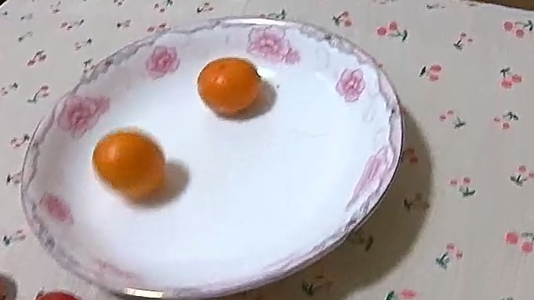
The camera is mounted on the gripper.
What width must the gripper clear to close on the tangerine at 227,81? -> 1.3in.
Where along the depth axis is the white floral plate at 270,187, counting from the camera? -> 11.2in.
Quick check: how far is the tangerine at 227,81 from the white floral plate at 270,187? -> 2.6in.
